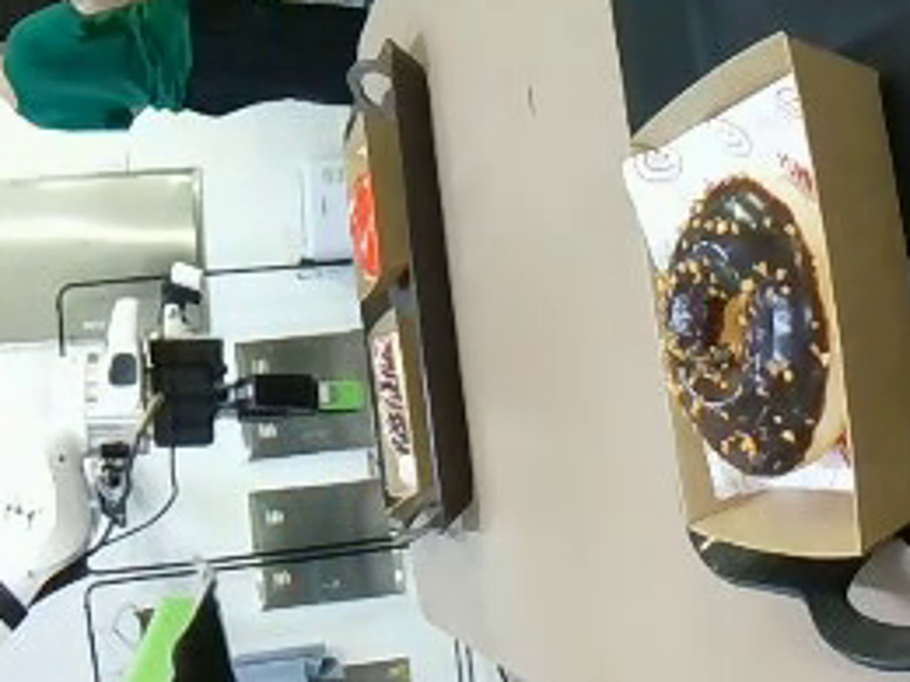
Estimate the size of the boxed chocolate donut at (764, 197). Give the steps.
Physical size ≈ 14.6 cm
Opposite edges: (738, 57), (826, 556)
Apparent size = √((826 − 738)² + (556 − 57)²) = 507 px
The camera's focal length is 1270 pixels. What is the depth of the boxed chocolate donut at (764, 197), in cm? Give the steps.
Depth = focal length × physical size / apparent size = 1270 × 14.6 / 507 = 36.6 cm
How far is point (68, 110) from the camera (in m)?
2.858
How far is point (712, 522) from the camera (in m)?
0.404
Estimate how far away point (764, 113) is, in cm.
35.6
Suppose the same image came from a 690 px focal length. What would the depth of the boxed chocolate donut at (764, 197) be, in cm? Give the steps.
Depth = focal length × physical size / apparent size = 690 × 14.6 / 507 = 19.9 cm
